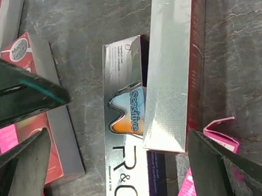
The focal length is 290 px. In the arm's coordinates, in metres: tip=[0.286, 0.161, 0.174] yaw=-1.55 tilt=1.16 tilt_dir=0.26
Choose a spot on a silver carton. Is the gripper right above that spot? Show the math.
Silver carton: at (171, 45)
Spot straight below the gripper: (179, 147)
Error right in the picture ~ -0.002 m
Error up in the picture ~ 0.089 m
Picture right, in the arm's axes = (cos(yaw), sin(yaw)) = (cos(-1.55), sin(-1.55)) = (0.021, -1.000)
Picture up, in the arm's axes = (-sin(yaw), cos(yaw)) = (1.000, 0.021)
Move = error right * picture right + error up * picture up = -0.002 * (0.021, -1.000) + 0.089 * (1.000, 0.021) = (0.089, 0.004) m
Target = tip + move = (0.286, 0.161) + (0.089, 0.004) = (0.375, 0.165) m
Distance to move = sqrt(0.089**2 + 0.004**2) = 0.089 m
Lined up (within 0.02 m)? 0.089 >= 0.02, so no
